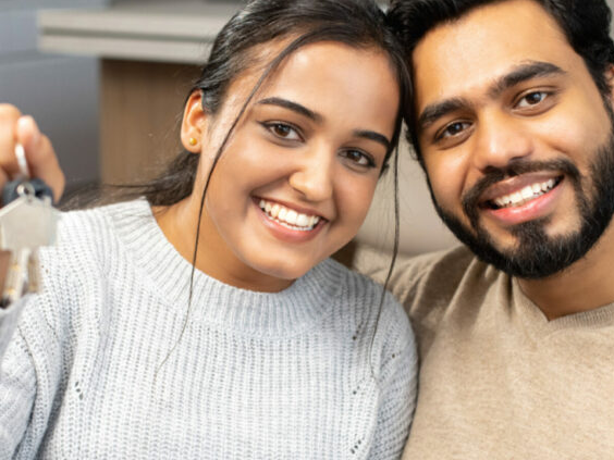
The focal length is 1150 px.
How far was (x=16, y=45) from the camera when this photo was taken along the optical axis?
458cm

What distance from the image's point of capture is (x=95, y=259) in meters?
1.10

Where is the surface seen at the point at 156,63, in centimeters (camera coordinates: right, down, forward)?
(-43, -47, 328)

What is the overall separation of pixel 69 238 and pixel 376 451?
0.38m

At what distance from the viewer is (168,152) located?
4.30ft

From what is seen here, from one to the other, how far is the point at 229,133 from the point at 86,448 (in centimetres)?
32

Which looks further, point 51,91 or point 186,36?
point 51,91

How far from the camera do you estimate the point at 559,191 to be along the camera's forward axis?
1112 millimetres

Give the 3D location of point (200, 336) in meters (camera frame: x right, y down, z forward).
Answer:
(-0.10, 0.10, 1.11)

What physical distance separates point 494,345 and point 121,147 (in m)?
2.38

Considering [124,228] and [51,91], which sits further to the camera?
[51,91]

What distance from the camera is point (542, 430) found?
1.09 metres

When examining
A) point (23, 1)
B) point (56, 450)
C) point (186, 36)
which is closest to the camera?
point (56, 450)

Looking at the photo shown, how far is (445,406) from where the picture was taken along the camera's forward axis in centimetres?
117

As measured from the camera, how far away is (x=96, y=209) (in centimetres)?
118

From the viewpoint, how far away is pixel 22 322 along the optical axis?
1.02m

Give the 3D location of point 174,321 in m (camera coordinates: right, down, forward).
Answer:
(-0.13, 0.09, 1.11)

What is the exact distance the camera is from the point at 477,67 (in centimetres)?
112

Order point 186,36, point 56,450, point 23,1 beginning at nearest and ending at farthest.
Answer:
point 56,450 → point 186,36 → point 23,1

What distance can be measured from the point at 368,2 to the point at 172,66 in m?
2.20

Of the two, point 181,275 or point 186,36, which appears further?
point 186,36

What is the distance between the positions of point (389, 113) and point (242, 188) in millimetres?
158

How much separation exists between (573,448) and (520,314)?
6.3 inches
